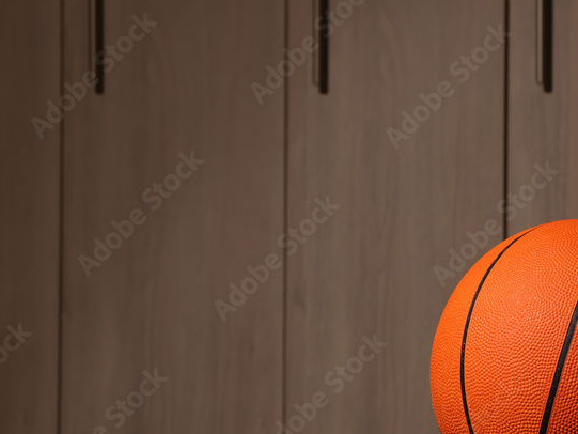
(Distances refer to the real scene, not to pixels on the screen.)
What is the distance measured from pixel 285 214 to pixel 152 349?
48 cm

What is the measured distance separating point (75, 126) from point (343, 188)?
0.70 meters

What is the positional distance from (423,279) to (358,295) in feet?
0.56

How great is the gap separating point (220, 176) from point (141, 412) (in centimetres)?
63

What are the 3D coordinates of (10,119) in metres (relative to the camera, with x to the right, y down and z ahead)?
(-0.70, -0.25, 4.29)

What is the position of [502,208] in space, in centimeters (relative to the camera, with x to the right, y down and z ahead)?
(53, -2, 418)

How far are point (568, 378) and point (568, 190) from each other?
2622 mm

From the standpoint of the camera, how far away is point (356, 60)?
13.8 feet

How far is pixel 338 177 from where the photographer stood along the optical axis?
4237 millimetres

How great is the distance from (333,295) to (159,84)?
0.69 meters

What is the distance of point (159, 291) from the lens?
4.28 metres

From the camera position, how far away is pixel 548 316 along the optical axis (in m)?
1.62

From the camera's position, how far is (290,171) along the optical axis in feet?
13.9

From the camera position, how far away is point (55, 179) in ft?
14.1

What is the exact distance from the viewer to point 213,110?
4265mm

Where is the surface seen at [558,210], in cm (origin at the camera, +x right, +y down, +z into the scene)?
(67, -2, 417)

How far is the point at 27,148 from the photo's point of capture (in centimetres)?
429

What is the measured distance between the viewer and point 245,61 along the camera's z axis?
426 cm
